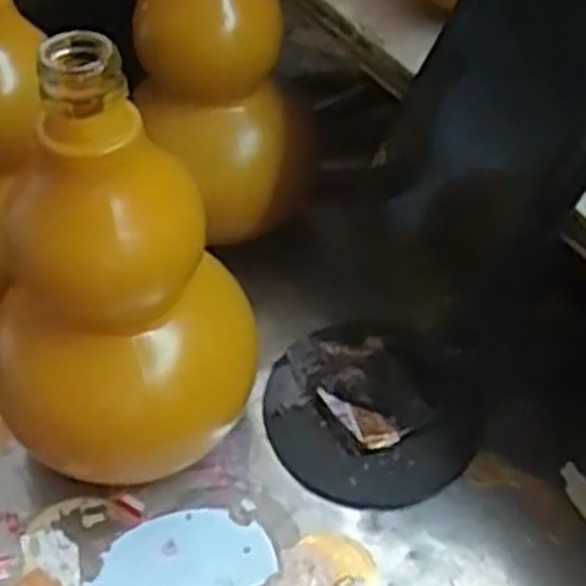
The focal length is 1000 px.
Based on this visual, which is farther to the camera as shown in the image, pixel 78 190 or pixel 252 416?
pixel 252 416

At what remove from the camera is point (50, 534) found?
0.391m

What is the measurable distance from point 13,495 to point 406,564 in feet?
0.514

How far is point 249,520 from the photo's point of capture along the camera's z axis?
0.398m

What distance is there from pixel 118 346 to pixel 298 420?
4.01 inches

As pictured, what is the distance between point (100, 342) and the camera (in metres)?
0.353

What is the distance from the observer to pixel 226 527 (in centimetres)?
39.6

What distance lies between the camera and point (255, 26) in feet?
1.446

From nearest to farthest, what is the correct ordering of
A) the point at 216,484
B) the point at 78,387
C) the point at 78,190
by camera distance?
1. the point at 78,190
2. the point at 78,387
3. the point at 216,484

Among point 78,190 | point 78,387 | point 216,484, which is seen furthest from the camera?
point 216,484

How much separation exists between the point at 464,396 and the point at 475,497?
0.041 m

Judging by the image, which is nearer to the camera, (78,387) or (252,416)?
(78,387)

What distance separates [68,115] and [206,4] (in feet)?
0.493

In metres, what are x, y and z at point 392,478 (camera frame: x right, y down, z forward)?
(0.040, 0.075, 0.408)

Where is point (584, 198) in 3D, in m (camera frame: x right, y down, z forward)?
(0.097, -0.031, 0.330)

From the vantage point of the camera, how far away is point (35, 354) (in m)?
0.372

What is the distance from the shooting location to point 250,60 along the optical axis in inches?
17.74

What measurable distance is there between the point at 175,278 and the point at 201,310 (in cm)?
2.6

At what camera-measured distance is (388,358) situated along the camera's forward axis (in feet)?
1.426

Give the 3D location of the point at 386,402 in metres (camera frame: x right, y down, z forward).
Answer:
(0.039, 0.046, 0.423)

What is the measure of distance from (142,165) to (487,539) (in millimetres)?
202

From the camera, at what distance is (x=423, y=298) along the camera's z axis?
1.294 feet
